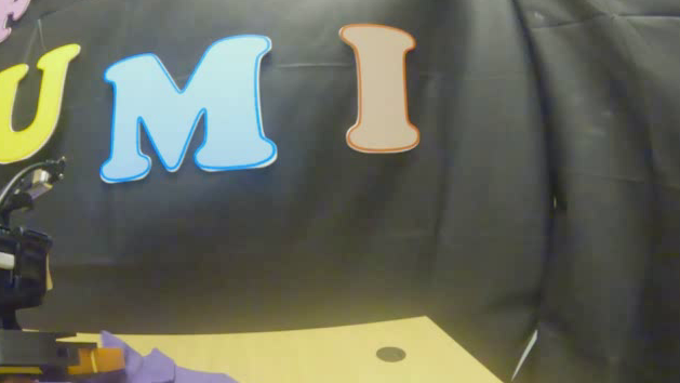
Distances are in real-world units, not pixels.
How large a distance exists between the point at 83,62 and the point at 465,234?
0.91m

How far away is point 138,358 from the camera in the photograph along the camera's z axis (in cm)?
44.5

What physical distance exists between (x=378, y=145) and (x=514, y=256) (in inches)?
14.65

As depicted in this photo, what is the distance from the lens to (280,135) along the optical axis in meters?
0.62

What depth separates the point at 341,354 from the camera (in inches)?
21.30

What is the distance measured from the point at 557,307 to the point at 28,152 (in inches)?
46.53

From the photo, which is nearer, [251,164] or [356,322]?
[251,164]

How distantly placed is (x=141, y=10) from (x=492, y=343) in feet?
3.73

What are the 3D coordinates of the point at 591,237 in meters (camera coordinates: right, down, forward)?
(0.474, 0.067, 0.523)

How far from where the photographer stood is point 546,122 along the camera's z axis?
0.62 metres

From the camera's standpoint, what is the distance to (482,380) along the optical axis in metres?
0.43

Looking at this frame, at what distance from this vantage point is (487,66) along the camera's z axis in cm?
66.7

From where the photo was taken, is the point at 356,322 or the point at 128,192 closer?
the point at 128,192

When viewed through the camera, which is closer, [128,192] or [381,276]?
[128,192]

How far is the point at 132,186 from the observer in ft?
1.89

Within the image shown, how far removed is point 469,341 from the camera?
65.8 centimetres

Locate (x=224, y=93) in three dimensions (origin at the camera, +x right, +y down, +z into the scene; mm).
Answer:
(-204, -212, 597)

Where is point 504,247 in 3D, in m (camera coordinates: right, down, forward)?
(0.339, 0.114, 0.650)

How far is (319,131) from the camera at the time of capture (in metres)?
0.63

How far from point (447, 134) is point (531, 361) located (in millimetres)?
584

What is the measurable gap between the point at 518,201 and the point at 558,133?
0.18 metres
